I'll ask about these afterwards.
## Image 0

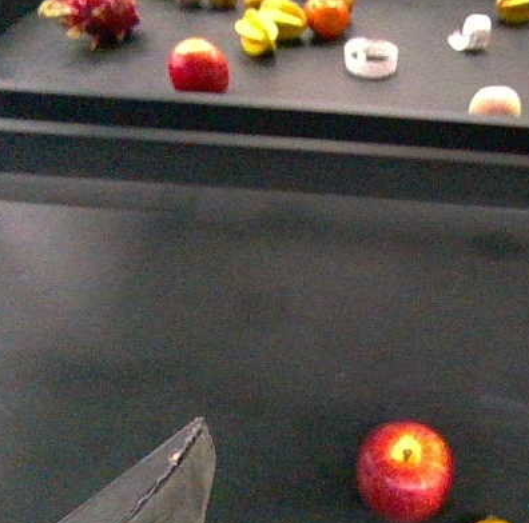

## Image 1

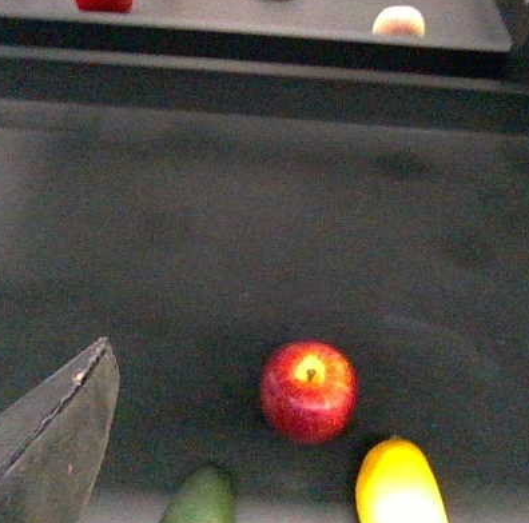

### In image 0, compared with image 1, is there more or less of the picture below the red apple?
Less

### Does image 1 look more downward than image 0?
Yes

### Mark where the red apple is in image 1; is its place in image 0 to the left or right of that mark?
Right

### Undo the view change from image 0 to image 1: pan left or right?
Left

